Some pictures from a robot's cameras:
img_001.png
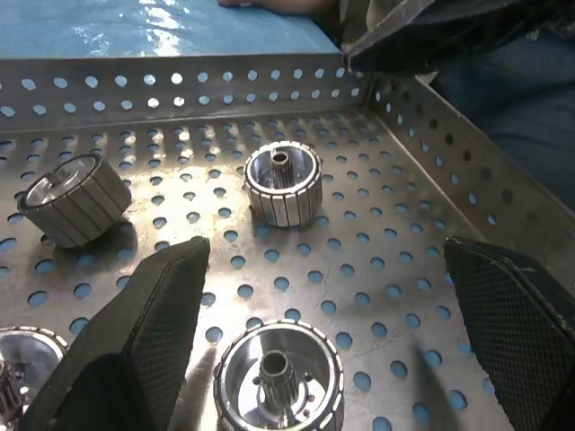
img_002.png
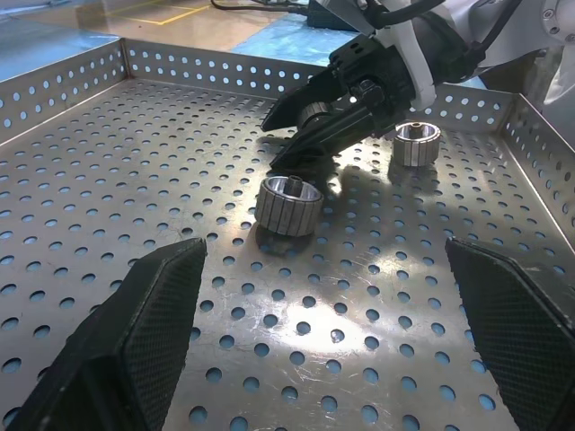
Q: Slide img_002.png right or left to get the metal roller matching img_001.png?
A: left
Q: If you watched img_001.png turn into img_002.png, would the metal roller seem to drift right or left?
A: right
